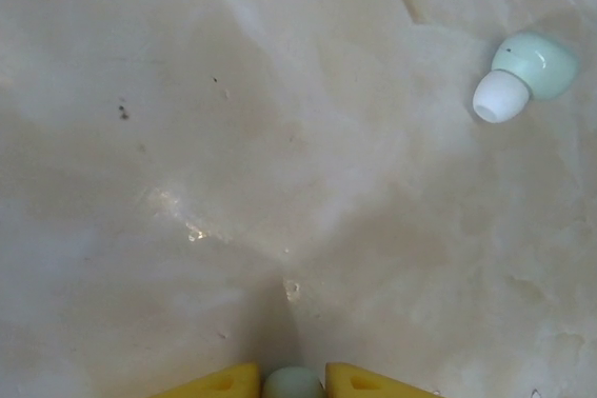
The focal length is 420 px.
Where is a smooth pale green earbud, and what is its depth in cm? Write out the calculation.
Position in the image: (533, 66)
Edge pixels: (491, 65), (552, 97)
Span in pixels = sqrt((552 - 491)^2 + (97 - 65)^2) = 69 px
Physical span: about 1.7 cm
Distance = focal length * physical span / span in pixels = 420 * 1.7 / 69 = 10.3 cm
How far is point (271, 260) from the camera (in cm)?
8.9
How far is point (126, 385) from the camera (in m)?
0.081
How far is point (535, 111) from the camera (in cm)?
11.7
